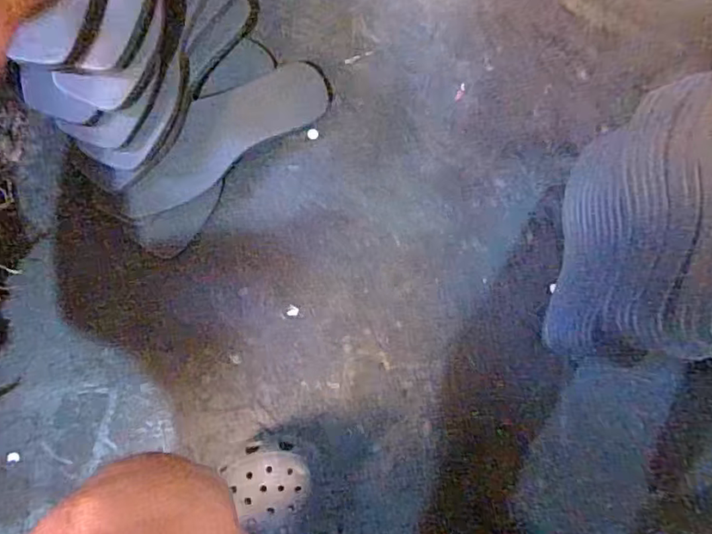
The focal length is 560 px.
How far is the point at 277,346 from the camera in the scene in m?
0.61

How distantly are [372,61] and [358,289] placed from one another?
0.833 ft

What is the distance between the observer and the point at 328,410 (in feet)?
2.03

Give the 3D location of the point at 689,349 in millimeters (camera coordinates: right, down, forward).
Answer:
(285, 72, 511)

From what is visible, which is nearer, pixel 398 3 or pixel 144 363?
pixel 144 363

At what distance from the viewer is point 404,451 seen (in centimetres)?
63.5

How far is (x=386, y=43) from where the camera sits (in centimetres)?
63.2

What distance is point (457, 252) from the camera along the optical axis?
2.147ft

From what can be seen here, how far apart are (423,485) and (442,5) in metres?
0.54

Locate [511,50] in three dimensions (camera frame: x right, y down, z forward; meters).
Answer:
(0.173, -0.245, 0.655)

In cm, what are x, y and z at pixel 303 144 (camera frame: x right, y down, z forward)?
(-6.0, -13.5, 61.7)

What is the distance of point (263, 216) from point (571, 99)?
38.7 centimetres

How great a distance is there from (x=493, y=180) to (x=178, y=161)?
1.158 ft

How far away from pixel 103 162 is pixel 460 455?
19.04 inches

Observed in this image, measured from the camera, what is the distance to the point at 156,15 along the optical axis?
0.49 meters

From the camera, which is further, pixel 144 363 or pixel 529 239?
pixel 529 239

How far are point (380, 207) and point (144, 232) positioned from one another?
0.847 ft

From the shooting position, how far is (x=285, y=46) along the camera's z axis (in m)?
0.61

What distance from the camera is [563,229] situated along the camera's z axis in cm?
65.9

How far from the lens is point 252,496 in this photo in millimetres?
551

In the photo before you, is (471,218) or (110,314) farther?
(471,218)
